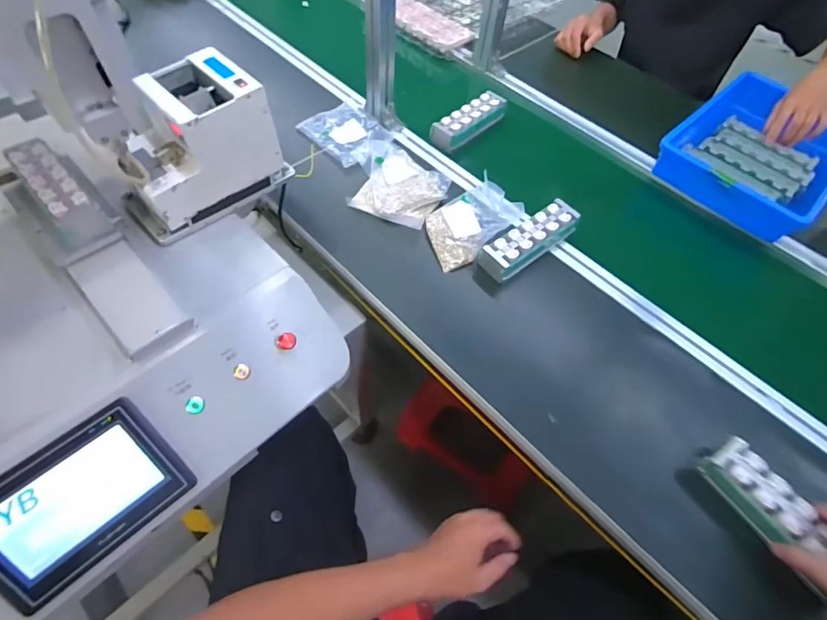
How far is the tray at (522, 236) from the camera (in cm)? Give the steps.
Edge pixels: (485, 271), (573, 208)
Real span ≈ 18.5 cm
Span in the image = sqrt((573 - 485)^2 + (271 - 208)^2) = 108 px
Focal length ≈ 440 px
Distance from the camera = focal length * real span / span in the image = 440 * 18.5 / 108 = 75.4 cm
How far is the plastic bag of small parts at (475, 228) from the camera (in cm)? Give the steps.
Edge pixels: (440, 264), (522, 203)
Real span ≈ 17.5 cm
Span in the image = sqrt((522 - 440)^2 + (264 - 203)^2) = 102 px
Distance from the camera = focal length * real span / span in the image = 440 * 17.5 / 102 = 75.5 cm
